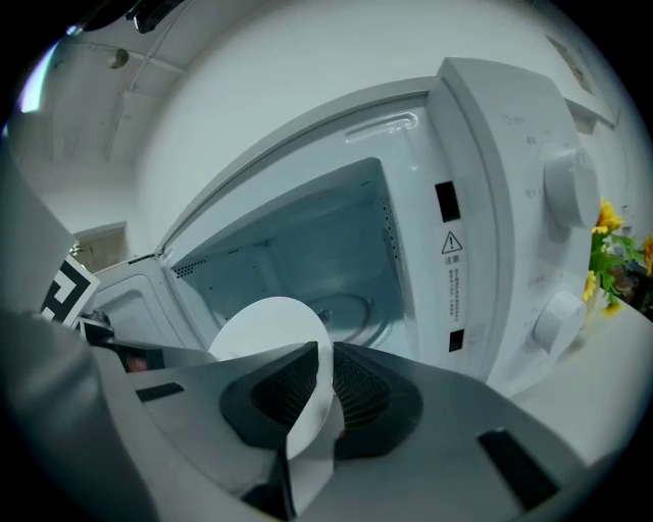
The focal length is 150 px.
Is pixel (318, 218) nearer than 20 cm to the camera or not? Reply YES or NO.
NO
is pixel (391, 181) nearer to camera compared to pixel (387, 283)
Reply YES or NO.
YES
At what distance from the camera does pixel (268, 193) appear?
About 9.7 cm
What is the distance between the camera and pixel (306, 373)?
About 9.0 cm
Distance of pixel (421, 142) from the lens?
About 6.5 cm
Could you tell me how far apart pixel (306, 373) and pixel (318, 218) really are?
About 31.0 cm
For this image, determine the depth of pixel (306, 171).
About 8.7 cm
